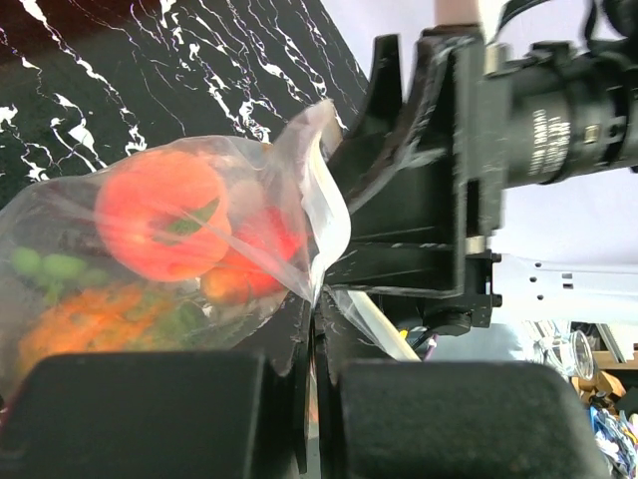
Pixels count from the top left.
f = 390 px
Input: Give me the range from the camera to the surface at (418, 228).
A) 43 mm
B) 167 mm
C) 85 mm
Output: B) 167 mm
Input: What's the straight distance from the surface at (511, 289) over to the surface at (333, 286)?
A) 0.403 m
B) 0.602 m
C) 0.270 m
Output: C) 0.270 m
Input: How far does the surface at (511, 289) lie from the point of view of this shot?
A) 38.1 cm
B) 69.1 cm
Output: A) 38.1 cm
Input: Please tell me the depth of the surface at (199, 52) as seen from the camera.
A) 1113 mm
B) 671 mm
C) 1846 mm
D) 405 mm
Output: D) 405 mm
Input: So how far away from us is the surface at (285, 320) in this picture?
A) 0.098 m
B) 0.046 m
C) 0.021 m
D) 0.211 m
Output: A) 0.098 m
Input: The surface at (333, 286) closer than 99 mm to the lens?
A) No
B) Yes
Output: A) No
